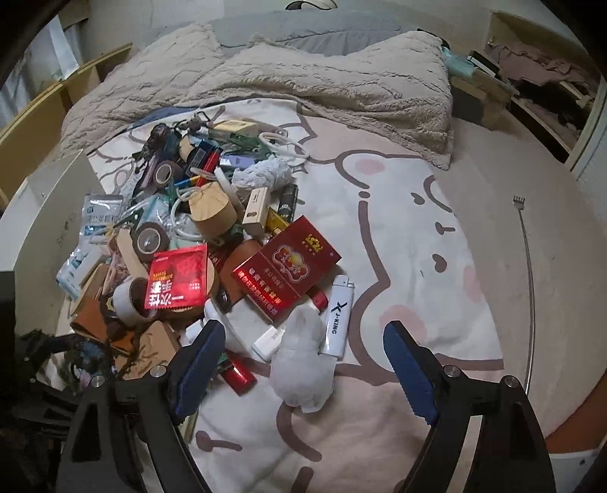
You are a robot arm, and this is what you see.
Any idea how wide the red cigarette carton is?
5.2cm
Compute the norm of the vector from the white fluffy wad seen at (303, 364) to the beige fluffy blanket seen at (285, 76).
48.3cm
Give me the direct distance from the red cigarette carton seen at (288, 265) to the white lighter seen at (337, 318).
6.0cm
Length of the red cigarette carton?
8.0cm
